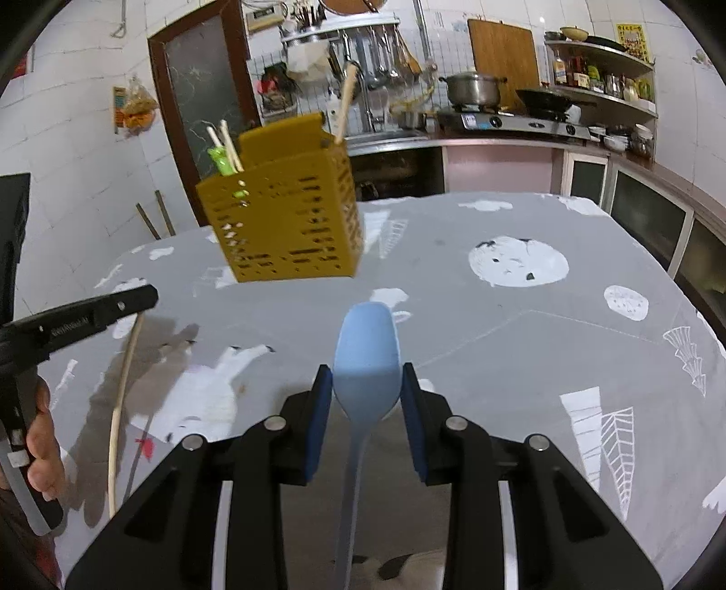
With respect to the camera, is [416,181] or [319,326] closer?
[319,326]

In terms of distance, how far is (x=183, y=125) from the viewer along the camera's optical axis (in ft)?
3.848

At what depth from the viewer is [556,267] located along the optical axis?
0.237 m

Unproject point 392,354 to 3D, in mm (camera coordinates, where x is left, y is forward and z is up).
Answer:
(-13, 121, -25)

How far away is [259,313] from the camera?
258mm

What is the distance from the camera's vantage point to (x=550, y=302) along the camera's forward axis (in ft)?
0.669

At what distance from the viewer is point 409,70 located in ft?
3.400

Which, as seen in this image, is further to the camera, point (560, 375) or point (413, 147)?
point (413, 147)

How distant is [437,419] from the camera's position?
7.9cm

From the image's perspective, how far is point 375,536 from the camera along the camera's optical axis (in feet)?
0.340

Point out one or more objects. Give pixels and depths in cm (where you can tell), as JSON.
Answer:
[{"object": "gas stove", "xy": [513, 120], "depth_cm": 83.5}, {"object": "yellow perforated utensil holder", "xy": [282, 213], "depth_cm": 24.8}, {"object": "chopstick", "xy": [120, 395]}, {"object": "steel pot", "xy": [472, 89], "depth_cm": 85.8}, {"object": "light blue spoon", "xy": [368, 345], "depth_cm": 12.2}]

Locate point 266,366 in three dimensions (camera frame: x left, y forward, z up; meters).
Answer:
(0.077, 0.206, -0.053)

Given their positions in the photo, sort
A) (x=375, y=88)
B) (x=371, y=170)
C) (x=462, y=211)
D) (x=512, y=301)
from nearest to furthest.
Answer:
(x=512, y=301), (x=462, y=211), (x=371, y=170), (x=375, y=88)

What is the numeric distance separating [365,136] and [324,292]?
114.0 centimetres

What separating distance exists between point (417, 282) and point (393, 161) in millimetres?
890

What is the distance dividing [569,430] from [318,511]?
0.154 m

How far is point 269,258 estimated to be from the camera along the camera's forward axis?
285mm

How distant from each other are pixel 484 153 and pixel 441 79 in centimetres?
44.9
